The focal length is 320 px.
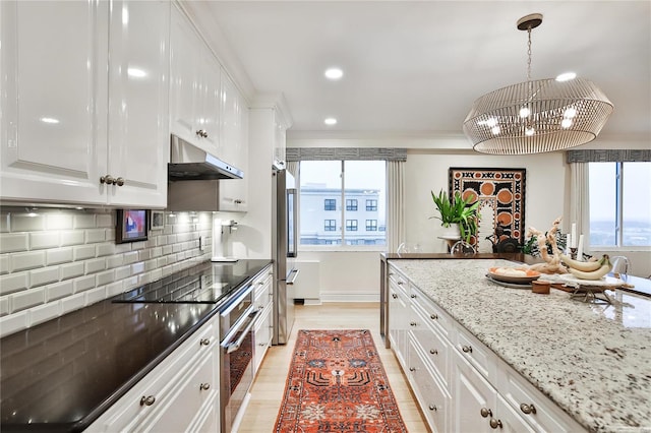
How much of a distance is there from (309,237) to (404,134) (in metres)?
2.17

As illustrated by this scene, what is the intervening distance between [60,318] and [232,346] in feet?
2.49

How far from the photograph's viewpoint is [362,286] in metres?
4.96

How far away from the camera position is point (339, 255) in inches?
196

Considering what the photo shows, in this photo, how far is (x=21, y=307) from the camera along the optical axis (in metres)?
1.15

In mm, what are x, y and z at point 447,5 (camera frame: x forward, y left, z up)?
(1880, -722, 1254)

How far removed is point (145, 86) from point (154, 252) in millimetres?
1096

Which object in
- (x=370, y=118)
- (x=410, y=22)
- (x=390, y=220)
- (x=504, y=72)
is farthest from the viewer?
(x=390, y=220)

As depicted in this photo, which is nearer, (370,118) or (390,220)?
(370,118)

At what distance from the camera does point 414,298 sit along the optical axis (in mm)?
2166

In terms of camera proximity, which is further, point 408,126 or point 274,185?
point 408,126

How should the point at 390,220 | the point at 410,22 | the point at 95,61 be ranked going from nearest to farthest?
the point at 95,61 < the point at 410,22 < the point at 390,220

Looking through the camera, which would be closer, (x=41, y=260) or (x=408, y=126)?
(x=41, y=260)

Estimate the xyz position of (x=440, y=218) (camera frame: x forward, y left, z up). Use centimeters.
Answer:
(500, -182, -2)

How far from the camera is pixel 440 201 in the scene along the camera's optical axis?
4727 millimetres

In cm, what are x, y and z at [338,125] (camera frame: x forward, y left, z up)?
(447, -18, 129)

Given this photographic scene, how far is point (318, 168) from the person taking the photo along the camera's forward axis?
16.6 feet

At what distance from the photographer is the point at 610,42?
2.26 metres

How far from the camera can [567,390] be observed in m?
0.77

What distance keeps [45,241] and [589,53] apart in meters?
3.61

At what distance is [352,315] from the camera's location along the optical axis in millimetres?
4266

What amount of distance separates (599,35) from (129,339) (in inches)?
127

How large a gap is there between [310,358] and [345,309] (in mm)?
1672
